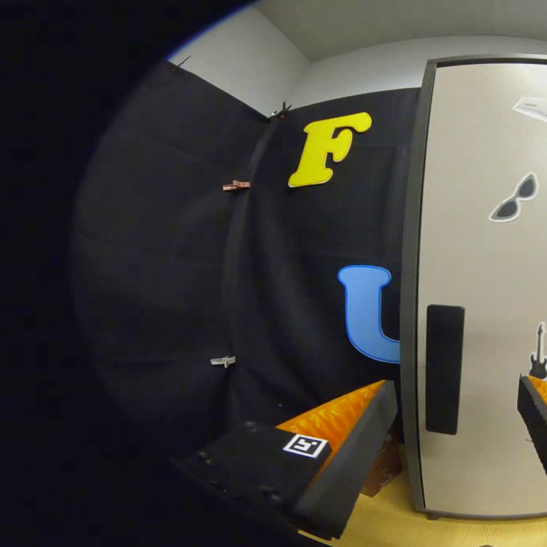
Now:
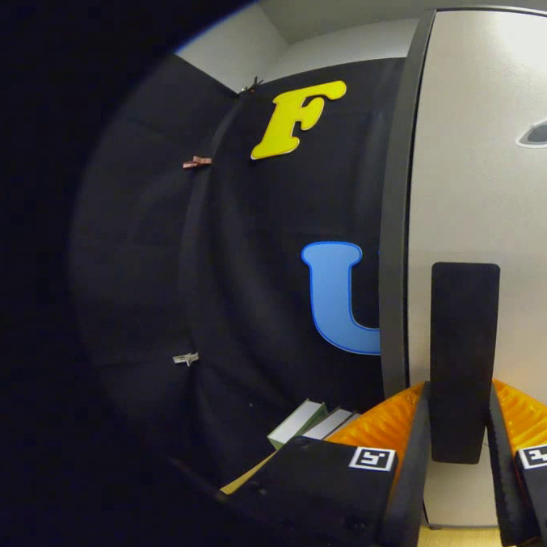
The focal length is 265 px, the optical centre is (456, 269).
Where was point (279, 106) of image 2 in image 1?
[311, 135]
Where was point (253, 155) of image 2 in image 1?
[290, 183]
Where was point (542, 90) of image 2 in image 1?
[513, 167]
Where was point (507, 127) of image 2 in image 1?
[483, 203]
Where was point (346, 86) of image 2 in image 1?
[370, 119]
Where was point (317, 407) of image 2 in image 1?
hidden
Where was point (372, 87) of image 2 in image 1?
[394, 120]
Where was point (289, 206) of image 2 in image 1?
[325, 231]
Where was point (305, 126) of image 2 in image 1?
[336, 158]
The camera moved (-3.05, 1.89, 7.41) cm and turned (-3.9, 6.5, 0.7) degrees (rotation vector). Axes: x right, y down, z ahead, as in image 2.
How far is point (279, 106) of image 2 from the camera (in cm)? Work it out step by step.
In image 1: (311, 135)
Lens distortion: too large to triangulate
Estimated depth ≈ 55.7 cm
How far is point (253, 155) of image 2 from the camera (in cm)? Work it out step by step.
In image 1: (290, 183)
Lens distortion: too large to triangulate
Estimated depth ≈ 55.4 cm
